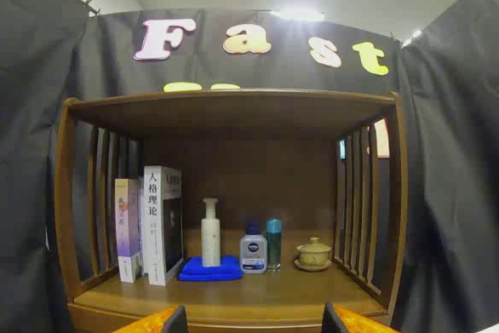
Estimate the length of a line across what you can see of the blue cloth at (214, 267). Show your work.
Physical span ≈ 12.6 cm
Opposite edges: (181, 269), (240, 267)
Span in pixels = √((240 − 181)² + (269 − 267)²) = 59 px
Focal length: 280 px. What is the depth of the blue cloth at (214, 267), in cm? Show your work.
Depth = focal length × physical span / span in pixels = 280 × 12.6 / 59 = 59.8 cm
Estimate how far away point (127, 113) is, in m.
0.448
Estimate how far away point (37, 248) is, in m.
0.745
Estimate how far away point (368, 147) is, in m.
0.502
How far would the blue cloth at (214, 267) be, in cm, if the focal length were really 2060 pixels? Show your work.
Depth = focal length × physical span / span in pixels = 2060 × 12.6 / 59 = 439.9 cm
